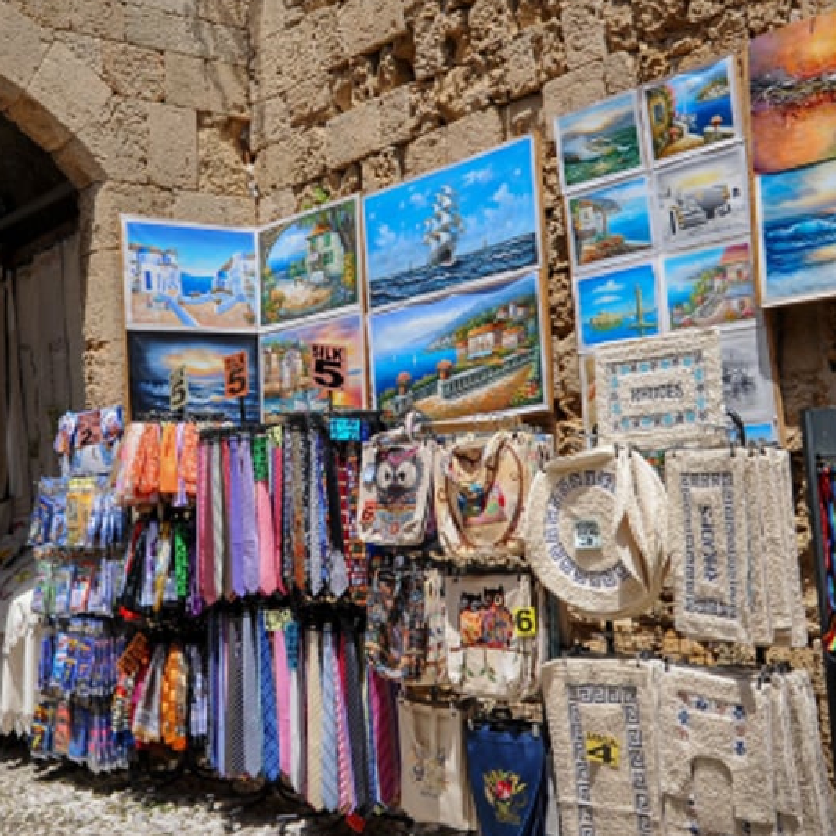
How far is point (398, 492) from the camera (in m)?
4.066
